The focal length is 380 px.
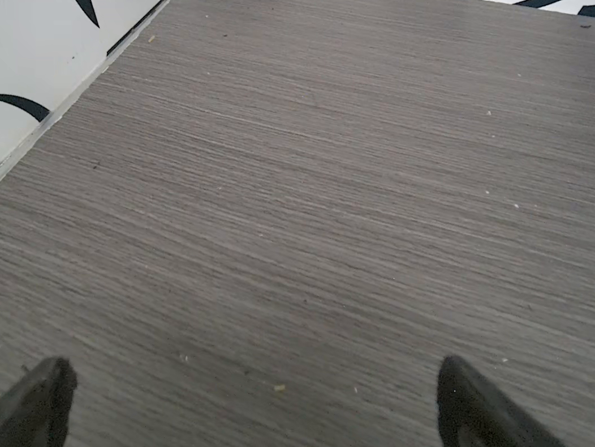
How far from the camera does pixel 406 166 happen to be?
0.24m

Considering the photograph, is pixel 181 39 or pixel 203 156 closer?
pixel 203 156

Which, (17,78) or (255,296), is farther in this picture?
(17,78)

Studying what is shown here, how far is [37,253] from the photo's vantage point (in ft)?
0.60

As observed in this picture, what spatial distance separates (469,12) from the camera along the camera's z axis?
0.34 m

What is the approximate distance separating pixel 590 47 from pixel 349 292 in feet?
0.99

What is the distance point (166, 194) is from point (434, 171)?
0.519 ft

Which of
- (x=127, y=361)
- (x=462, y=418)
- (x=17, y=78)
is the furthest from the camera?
(x=17, y=78)

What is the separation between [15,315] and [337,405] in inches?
5.73

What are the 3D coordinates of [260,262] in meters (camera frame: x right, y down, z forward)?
(-0.019, 0.017, 0.192)

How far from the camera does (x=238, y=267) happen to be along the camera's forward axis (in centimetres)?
19.0

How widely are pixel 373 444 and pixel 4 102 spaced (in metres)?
0.32

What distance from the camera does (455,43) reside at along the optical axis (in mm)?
315

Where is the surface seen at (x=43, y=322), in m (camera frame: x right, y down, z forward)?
(-0.115, 0.041, 0.165)

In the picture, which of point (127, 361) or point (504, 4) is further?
point (504, 4)

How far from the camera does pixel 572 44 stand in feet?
1.07

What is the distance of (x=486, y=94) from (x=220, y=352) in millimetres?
246

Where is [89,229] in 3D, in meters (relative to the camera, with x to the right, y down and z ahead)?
(-0.111, 0.003, 0.192)

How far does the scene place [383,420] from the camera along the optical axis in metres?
0.16

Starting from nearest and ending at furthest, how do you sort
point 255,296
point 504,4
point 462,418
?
point 462,418
point 255,296
point 504,4

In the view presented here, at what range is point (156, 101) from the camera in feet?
0.82

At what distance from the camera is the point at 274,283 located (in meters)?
0.19

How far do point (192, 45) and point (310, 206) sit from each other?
0.18m
